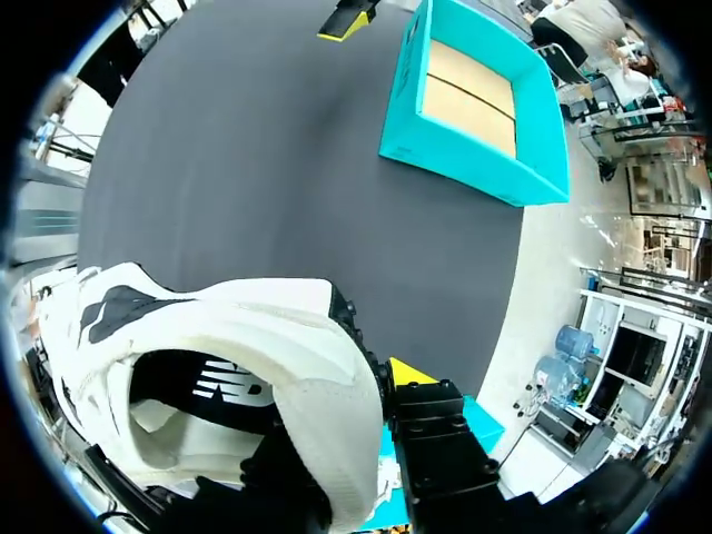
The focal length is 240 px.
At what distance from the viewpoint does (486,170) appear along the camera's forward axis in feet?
0.923

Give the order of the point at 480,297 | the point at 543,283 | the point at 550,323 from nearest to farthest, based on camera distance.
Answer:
1. the point at 480,297
2. the point at 543,283
3. the point at 550,323

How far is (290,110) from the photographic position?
28.4cm

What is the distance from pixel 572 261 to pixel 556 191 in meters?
2.099

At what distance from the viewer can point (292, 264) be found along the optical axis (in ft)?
1.054

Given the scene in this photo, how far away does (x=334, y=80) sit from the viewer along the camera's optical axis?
0.950ft

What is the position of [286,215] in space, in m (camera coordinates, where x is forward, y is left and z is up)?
(0.309, 0.120, 0.083)

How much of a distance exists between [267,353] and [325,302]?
0.163ft

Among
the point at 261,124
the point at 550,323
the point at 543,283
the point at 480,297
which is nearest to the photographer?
the point at 261,124

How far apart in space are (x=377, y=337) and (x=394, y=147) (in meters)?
0.289

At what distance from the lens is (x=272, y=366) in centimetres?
6.2

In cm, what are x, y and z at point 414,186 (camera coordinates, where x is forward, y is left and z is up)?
(34.7, -6.8, 13.8)

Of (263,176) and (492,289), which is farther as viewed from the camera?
(492,289)

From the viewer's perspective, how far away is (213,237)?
0.286m

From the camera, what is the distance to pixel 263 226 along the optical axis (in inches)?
11.94

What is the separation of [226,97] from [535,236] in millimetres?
1870

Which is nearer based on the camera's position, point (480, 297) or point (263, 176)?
point (263, 176)

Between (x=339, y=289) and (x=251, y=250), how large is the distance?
0.142 m

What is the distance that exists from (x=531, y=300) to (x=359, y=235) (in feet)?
5.612

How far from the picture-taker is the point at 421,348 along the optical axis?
1.283 ft

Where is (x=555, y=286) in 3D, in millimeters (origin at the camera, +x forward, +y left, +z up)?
(1559, -1590, -106)

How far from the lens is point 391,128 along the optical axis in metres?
0.278

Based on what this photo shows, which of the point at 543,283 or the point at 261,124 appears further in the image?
the point at 543,283
